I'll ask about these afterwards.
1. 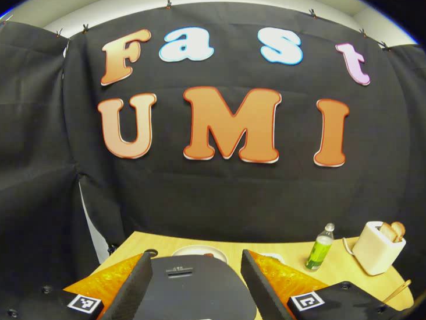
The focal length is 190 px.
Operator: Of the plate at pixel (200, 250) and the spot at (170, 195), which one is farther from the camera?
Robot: The spot at (170, 195)
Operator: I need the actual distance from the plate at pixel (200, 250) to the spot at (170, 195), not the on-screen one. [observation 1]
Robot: About 306mm
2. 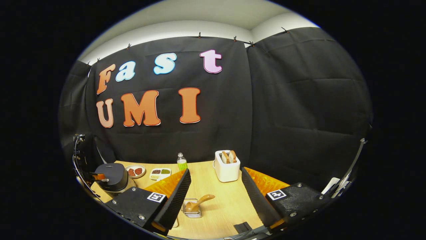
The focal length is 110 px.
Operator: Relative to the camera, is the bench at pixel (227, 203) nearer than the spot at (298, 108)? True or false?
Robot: True
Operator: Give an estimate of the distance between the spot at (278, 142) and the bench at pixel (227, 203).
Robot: About 603mm
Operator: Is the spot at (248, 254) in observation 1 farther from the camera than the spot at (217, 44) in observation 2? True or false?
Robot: False
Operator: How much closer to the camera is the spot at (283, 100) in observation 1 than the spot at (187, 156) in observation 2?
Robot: 230mm
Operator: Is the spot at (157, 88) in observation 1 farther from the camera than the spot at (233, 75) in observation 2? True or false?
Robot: False
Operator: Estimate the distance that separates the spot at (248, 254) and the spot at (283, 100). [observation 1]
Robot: About 674mm
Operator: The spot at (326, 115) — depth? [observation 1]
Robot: About 641mm
